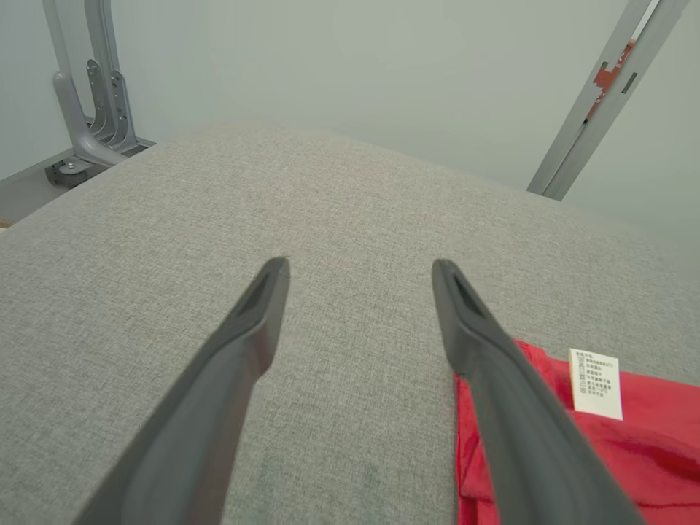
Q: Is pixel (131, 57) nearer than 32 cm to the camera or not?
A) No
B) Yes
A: A
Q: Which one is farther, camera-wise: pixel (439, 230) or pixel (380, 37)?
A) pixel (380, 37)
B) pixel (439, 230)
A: A
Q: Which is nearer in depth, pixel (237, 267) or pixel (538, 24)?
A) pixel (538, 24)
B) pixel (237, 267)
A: B
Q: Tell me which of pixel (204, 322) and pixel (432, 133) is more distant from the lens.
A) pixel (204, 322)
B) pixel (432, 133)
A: B
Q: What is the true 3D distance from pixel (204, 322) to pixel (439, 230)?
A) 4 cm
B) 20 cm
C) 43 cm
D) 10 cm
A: B
